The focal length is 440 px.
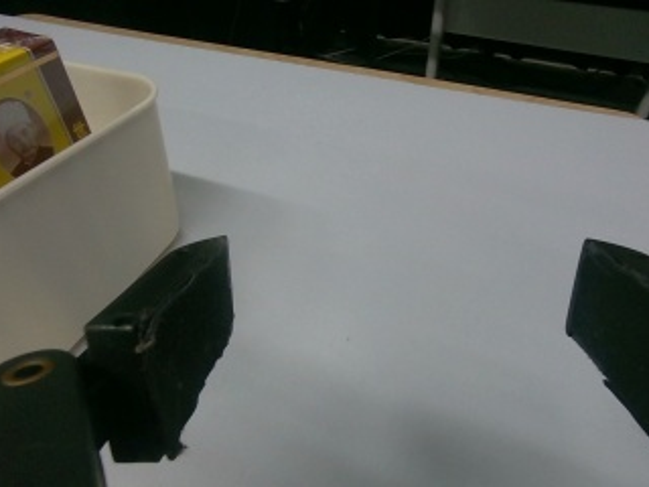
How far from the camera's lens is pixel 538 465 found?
0.17 metres

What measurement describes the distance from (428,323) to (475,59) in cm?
218.5

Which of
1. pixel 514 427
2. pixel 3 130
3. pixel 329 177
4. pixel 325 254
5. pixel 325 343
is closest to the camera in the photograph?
pixel 3 130

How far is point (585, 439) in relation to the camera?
17.6cm

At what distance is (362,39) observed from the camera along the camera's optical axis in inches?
80.78

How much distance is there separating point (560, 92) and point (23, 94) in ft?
6.89

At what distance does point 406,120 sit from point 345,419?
0.838ft

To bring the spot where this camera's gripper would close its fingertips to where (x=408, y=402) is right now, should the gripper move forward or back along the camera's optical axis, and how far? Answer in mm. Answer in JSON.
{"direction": "forward", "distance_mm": 80}

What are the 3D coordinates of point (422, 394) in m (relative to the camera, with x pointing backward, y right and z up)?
(-0.194, 0.044, -0.068)

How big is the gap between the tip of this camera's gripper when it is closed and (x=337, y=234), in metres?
0.16

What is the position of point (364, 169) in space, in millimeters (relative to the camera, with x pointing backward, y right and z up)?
(-315, 29, 53)

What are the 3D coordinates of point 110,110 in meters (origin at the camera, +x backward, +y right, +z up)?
(-0.239, -0.112, 0.070)

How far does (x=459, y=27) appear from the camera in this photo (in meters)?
1.59

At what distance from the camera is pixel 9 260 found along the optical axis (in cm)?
16.7

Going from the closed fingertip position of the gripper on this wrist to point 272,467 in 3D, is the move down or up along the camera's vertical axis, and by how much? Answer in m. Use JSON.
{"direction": "down", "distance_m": 0.082}

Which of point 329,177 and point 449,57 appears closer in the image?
point 329,177

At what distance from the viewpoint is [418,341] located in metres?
0.21

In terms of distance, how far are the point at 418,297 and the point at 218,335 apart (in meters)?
0.16

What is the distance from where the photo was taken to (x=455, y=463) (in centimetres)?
17.3

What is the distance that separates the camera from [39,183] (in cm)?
16.7

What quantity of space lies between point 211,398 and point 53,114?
13.2 centimetres

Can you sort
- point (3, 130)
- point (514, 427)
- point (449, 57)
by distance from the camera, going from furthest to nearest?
1. point (449, 57)
2. point (514, 427)
3. point (3, 130)

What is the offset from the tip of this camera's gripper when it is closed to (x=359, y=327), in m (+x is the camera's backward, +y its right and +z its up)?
(-0.109, 0.001, -0.036)

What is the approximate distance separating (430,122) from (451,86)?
8.8cm

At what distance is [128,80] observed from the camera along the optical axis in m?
0.22

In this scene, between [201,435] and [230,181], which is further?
[230,181]
